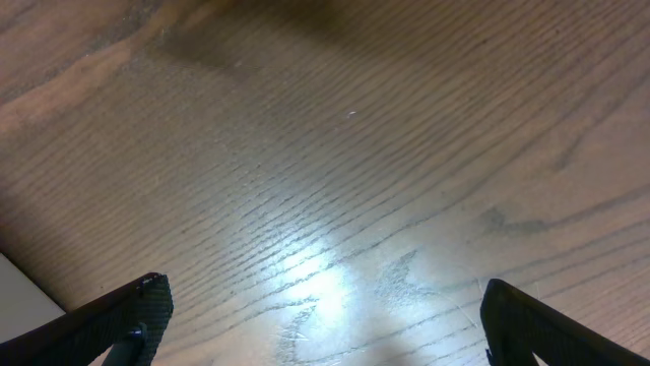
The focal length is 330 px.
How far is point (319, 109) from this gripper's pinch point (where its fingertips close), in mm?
119

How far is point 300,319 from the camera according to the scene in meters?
0.226

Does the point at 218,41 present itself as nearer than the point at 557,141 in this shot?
Yes

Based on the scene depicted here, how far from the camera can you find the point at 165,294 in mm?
97

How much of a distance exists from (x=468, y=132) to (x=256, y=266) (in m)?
0.155

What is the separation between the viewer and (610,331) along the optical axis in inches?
9.37

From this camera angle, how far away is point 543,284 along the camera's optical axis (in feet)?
0.737

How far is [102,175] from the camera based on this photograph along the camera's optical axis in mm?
194

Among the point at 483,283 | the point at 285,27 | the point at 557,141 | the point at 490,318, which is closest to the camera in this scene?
the point at 490,318

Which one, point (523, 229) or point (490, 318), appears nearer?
point (490, 318)

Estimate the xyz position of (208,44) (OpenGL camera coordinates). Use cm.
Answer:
(-6.1, 7.3, -17.5)

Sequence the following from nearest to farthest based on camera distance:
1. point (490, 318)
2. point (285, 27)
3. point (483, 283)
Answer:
point (490, 318) → point (285, 27) → point (483, 283)

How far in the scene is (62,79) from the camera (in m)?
0.178

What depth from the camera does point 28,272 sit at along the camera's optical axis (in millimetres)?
211

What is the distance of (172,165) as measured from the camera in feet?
0.634

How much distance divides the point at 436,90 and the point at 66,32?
201 millimetres

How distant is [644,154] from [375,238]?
172mm

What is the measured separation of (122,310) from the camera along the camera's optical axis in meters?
0.076

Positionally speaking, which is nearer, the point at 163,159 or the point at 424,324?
the point at 163,159

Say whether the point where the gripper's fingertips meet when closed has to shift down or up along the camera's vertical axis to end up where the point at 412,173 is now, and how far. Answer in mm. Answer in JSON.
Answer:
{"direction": "up", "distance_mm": 40}

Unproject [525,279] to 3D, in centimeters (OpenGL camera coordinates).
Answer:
(13.9, -6.6, -22.3)

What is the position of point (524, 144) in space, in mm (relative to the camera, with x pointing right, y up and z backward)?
(121, 22, -196)

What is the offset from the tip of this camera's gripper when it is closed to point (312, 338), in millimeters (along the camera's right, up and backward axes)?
(-7, -75, -136)

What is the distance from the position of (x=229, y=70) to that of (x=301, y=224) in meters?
0.099

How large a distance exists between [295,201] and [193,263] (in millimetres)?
78

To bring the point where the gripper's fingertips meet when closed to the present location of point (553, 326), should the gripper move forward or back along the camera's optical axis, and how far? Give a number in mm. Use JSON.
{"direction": "back", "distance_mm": 27}

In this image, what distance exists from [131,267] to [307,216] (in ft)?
0.391
